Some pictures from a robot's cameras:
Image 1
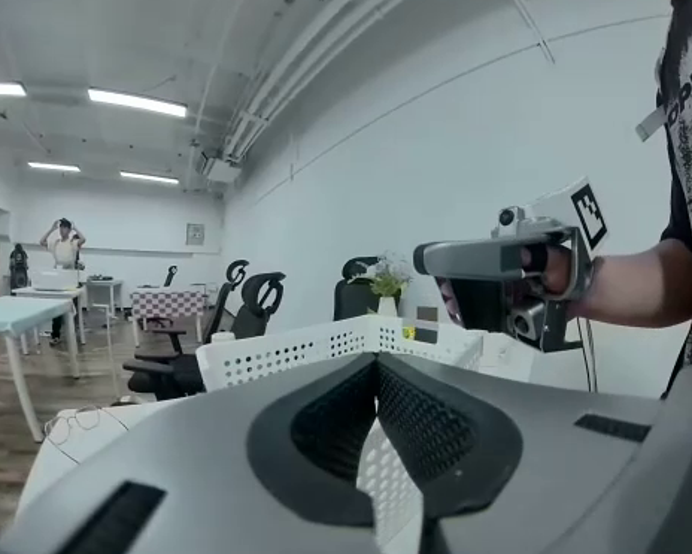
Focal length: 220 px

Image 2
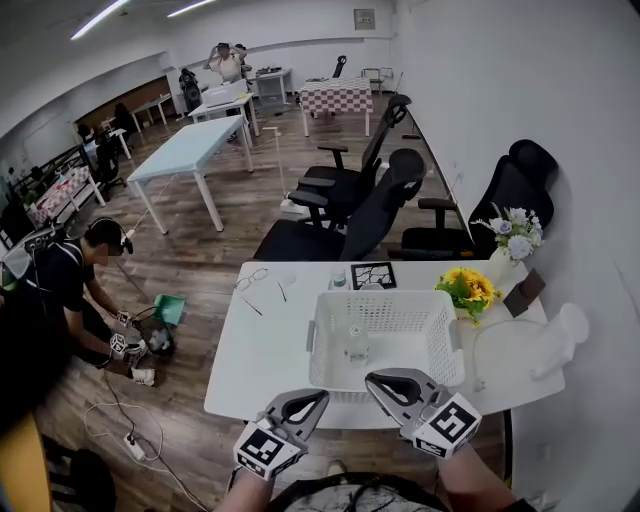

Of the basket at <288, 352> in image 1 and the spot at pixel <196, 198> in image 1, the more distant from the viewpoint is the spot at pixel <196, 198> in image 1.
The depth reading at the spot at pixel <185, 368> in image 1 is 1.30 m.
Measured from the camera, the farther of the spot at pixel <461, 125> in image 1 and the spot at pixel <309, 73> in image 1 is the spot at pixel <309, 73> in image 1.
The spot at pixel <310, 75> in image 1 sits 1.48 m from the camera.
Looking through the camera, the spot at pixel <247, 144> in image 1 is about 2.71 m away.
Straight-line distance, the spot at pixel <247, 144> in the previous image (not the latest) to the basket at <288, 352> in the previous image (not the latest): 3.31 m.
